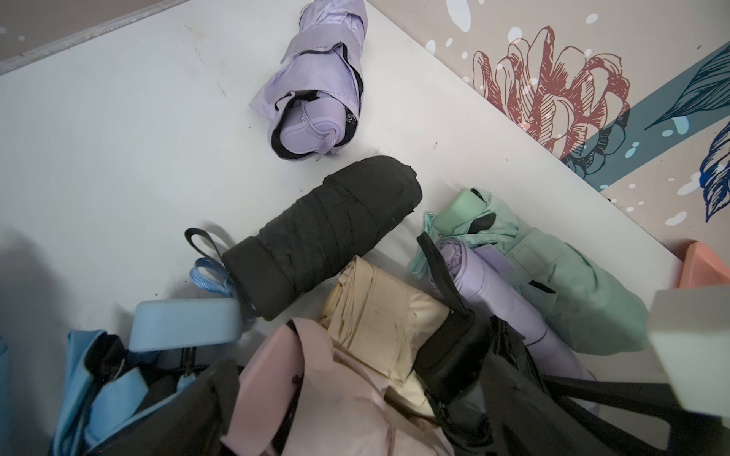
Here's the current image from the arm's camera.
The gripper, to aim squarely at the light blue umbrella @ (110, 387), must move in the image down.
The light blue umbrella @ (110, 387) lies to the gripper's left.
